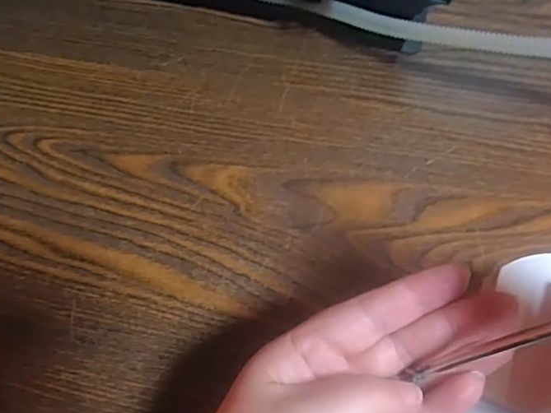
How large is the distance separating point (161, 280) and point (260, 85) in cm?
16.6

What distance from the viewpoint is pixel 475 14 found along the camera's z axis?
436mm

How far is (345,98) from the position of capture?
385 mm

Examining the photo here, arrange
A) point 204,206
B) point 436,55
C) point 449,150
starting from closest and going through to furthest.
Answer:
point 204,206
point 449,150
point 436,55

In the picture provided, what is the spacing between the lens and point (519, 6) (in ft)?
1.463

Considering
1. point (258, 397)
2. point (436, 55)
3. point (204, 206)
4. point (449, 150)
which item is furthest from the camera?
point (436, 55)

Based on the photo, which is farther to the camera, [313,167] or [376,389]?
[313,167]

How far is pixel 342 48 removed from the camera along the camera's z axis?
1.337 feet

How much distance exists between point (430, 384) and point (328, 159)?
0.188m

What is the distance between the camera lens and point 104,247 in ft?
1.002

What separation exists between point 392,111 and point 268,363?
0.245 metres

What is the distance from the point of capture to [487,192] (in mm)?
363

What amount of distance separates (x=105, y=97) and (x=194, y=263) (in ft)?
0.478

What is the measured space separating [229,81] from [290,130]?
6.1 cm

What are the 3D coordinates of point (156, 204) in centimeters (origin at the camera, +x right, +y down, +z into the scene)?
(-7.9, -0.1, 32.5)

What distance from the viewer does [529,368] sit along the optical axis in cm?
24.9

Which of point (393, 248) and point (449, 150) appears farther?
point (449, 150)

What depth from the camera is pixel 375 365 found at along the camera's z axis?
204 millimetres

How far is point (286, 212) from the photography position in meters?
0.336

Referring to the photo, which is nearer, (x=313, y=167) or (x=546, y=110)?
(x=313, y=167)

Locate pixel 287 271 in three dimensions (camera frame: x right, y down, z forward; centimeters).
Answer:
(0.6, 4.1, 31.6)

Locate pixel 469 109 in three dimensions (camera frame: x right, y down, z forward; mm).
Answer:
(130, -64, 391)

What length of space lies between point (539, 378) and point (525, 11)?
1.003 ft
